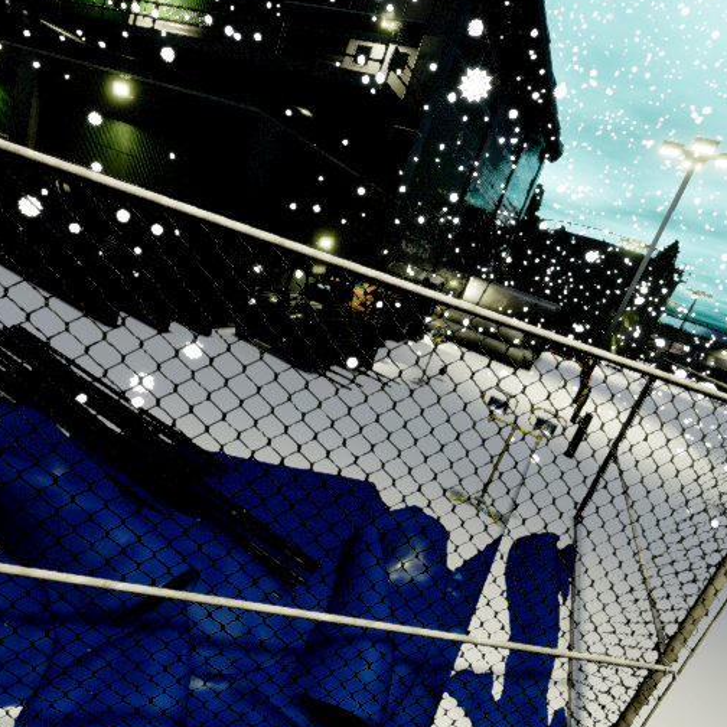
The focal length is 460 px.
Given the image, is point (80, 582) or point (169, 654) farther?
point (169, 654)

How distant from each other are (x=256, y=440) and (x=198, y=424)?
86 centimetres

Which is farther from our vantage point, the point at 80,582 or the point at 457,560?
the point at 457,560

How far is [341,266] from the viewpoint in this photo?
1.68 meters

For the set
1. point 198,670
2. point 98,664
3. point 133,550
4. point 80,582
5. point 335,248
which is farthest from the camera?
point 335,248

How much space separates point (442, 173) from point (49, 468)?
20.1 m

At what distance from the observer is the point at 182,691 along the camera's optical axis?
2.89 metres

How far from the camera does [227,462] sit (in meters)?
6.02

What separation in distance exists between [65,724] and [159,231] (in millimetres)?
4269

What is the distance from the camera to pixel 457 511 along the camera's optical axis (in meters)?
6.97

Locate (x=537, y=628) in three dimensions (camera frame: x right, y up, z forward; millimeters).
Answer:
(1748, -2666, 4596)

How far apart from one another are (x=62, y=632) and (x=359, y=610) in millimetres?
2139

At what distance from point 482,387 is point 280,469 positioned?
1134 cm

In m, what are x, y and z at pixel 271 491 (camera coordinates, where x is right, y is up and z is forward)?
(-1.14, -1.60, 5.71)

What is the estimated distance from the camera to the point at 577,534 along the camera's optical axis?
730cm

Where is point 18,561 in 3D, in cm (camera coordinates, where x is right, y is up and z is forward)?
(-268, -154, 355)

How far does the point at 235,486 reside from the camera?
18.3 ft

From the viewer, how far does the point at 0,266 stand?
34.8ft

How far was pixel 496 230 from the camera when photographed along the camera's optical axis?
33.9 meters

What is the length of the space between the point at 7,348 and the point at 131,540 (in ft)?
16.6

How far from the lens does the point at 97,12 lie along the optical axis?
20993mm

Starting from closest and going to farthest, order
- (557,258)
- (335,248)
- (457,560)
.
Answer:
(457,560), (335,248), (557,258)

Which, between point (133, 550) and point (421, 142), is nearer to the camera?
point (133, 550)
